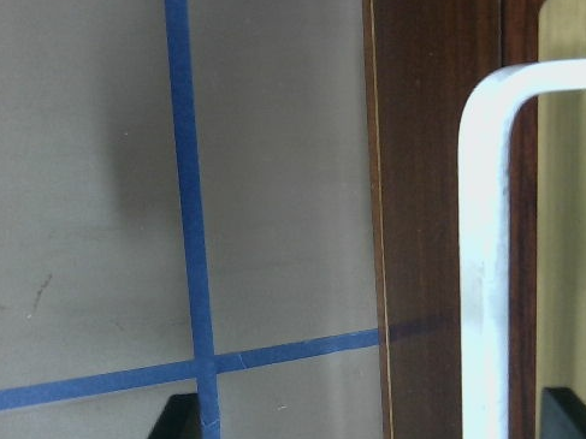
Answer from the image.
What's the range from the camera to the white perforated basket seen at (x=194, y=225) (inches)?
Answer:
This photo doesn't show any white perforated basket.
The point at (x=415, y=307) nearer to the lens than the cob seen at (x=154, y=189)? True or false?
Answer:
I'd need a view that shows the cob, and this one doesn't.
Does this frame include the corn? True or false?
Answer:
False
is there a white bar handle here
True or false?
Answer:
True
